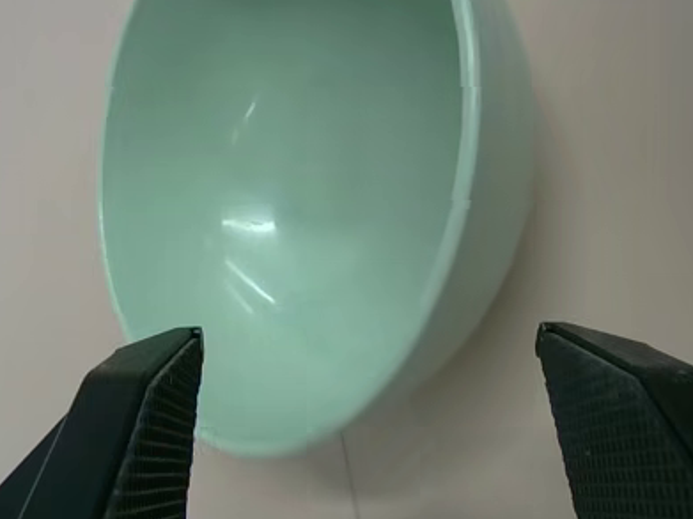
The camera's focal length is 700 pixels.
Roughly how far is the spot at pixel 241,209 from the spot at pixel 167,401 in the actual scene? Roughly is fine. Approx. 6 in
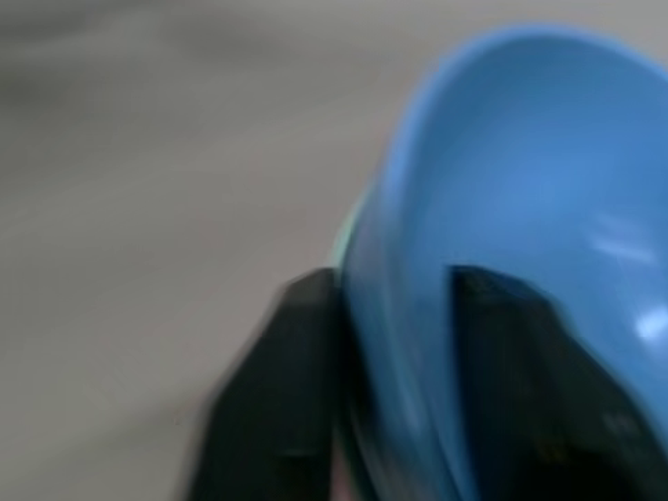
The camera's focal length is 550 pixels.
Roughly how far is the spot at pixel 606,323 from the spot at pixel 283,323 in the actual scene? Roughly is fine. Approx. 4 in
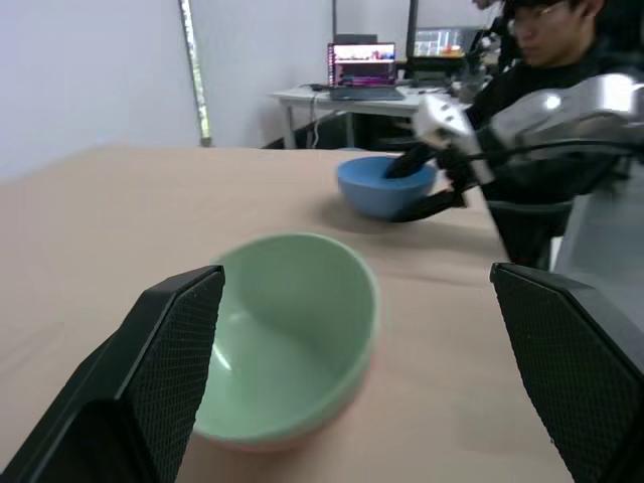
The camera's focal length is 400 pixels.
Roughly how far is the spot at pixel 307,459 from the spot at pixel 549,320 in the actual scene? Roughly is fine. Approx. 7 in
